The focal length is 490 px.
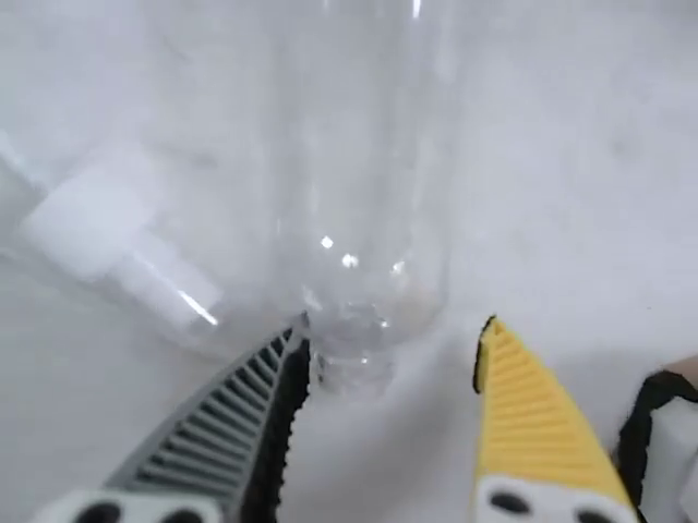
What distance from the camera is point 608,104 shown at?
0.392 feet

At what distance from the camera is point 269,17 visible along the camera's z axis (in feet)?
0.356

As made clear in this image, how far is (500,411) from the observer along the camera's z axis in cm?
9.5

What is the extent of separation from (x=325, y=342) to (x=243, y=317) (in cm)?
2.4

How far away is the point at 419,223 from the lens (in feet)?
0.421

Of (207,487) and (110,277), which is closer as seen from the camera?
(207,487)

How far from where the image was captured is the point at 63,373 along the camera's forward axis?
0.459ft

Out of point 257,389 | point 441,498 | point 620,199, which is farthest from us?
point 441,498

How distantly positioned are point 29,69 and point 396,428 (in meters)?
0.135

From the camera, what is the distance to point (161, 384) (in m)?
0.143

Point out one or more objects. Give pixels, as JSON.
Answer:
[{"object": "clear uncapped bottle", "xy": [360, 218]}]

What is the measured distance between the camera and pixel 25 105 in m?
0.113

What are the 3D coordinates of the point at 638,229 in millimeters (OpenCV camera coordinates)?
(77, -9, 132)

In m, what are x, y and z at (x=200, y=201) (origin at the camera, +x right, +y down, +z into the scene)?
(-0.038, -0.015, 0.123)

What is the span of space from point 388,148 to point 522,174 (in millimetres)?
35

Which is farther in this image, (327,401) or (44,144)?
(327,401)

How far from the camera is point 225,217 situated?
0.125 metres

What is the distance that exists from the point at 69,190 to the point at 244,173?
43 millimetres
